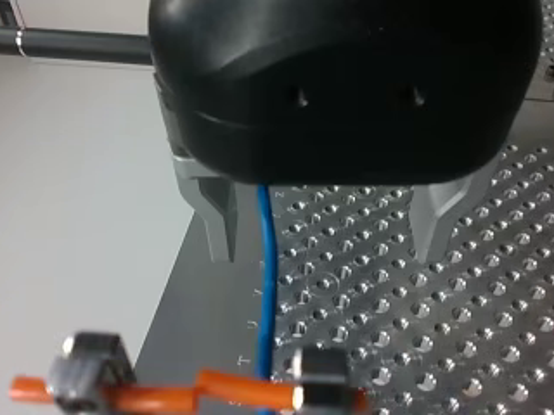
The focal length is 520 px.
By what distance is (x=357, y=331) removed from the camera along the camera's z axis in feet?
0.837

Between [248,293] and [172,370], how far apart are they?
0.056 metres

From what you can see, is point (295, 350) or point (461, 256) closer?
point (295, 350)

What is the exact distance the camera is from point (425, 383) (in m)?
0.234

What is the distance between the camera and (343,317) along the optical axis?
0.856ft

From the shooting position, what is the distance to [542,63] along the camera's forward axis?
0.457 metres

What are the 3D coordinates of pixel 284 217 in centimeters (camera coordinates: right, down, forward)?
(0.5, 0.6, 31.6)

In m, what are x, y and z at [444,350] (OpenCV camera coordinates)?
(0.079, 0.068, 0.247)

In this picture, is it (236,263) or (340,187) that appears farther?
(340,187)

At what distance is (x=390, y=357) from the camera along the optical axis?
0.801ft

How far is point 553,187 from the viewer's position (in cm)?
33.7

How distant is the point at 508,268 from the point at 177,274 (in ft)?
0.589

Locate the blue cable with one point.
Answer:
[269,286]

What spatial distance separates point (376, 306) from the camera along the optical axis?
0.869ft

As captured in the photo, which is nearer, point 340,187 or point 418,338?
point 418,338

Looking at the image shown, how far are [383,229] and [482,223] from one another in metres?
0.058

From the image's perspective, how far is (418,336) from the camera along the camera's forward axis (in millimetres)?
253

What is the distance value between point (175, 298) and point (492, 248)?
0.177 metres
